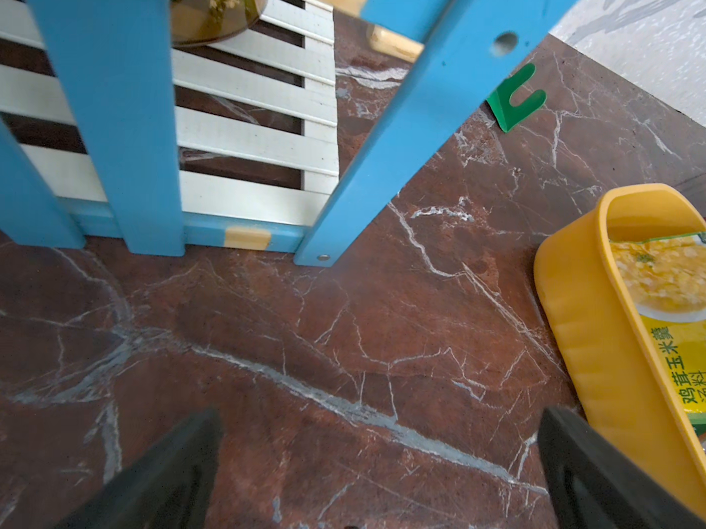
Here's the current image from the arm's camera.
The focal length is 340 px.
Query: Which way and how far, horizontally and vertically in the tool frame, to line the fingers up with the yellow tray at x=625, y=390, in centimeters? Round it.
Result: right 14 cm, down 8 cm
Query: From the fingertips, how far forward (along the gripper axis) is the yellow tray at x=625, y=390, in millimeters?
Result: about 73 mm
